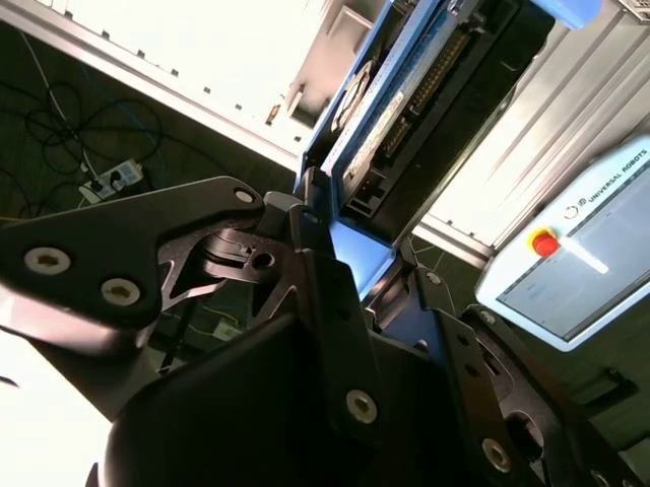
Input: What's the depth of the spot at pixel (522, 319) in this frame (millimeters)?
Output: 605 millimeters
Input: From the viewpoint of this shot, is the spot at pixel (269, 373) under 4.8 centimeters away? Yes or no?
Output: No
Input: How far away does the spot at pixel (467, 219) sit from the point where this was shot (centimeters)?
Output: 55.8 centimeters
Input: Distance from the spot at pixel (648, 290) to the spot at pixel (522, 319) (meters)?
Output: 0.186 meters
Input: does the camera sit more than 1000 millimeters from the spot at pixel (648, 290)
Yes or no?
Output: No
